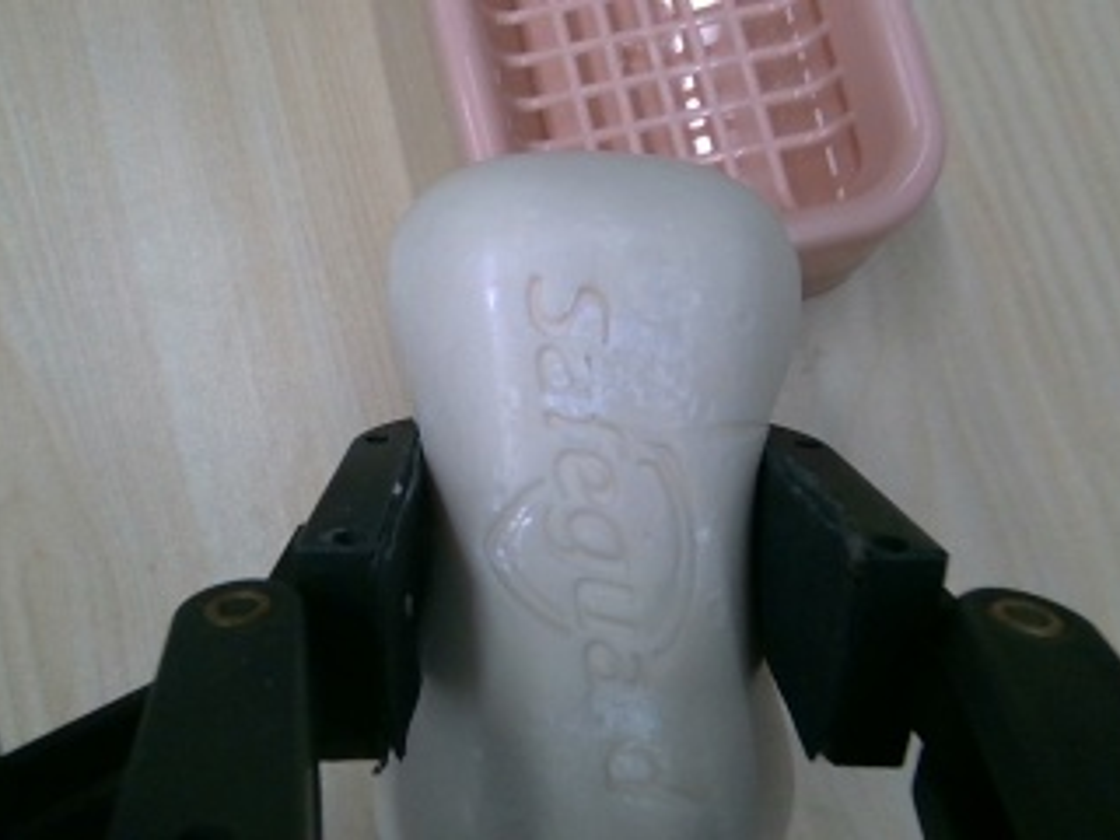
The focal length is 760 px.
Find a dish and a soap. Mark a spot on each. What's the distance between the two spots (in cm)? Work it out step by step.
Dish: at (712, 106), depth ≈ 16.3 cm
Soap: at (600, 435), depth ≈ 7.4 cm
Offset across the image ≈ 7.7 cm
Depth offset = 16.3 - 7.4 = 8.9 cm
Distance = √(offset across the image² + depth offset²) = √(7.7² + 8.9²) = 11.8 cm
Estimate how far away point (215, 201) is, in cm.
16.9
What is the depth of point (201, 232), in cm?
16.8
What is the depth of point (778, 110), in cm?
16.2
